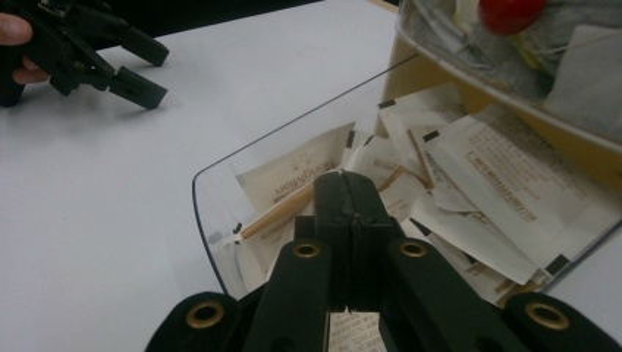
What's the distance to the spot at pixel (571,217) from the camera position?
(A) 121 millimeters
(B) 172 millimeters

(A)

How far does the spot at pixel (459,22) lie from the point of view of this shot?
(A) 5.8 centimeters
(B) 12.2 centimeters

(B)

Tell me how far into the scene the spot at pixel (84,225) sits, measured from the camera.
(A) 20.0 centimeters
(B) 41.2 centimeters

(A)

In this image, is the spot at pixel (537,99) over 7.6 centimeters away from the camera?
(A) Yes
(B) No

(A)

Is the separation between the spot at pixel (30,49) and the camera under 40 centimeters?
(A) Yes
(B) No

(A)

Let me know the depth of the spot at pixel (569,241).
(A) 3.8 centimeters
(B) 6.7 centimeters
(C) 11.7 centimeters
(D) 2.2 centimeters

(C)

